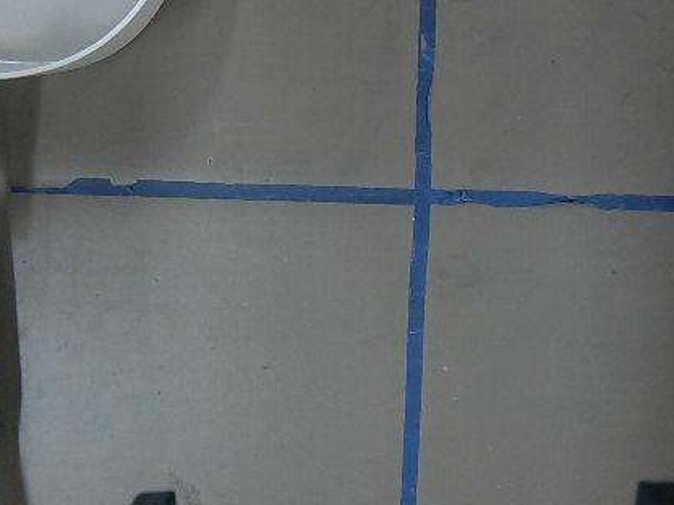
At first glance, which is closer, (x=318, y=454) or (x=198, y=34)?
(x=198, y=34)

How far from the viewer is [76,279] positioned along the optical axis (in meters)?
0.455

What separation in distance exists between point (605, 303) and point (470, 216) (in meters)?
0.101

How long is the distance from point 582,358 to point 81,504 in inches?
12.79

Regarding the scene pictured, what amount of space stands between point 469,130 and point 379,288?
11.0 cm

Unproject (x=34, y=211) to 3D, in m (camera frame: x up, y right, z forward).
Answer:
(0.025, -0.180, 0.449)

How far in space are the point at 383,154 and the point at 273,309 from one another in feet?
0.379

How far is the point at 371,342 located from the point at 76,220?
0.192 metres

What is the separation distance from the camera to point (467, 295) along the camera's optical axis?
0.462 metres

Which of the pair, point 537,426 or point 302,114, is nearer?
point 302,114

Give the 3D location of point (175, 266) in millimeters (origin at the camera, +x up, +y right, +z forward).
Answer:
(-8, -97, 455)

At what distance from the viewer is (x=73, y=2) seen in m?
0.433

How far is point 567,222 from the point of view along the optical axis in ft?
1.500

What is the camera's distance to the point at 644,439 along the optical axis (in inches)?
18.78

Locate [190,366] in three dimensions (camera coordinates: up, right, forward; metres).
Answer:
(-0.070, -0.090, 0.464)

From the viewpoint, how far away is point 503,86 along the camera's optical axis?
1.461ft

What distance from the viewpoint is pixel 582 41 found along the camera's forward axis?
44.3 centimetres

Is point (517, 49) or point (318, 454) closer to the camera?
point (517, 49)

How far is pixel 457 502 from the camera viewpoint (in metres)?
0.480

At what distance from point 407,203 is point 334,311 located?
0.262 ft

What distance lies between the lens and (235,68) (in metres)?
0.441
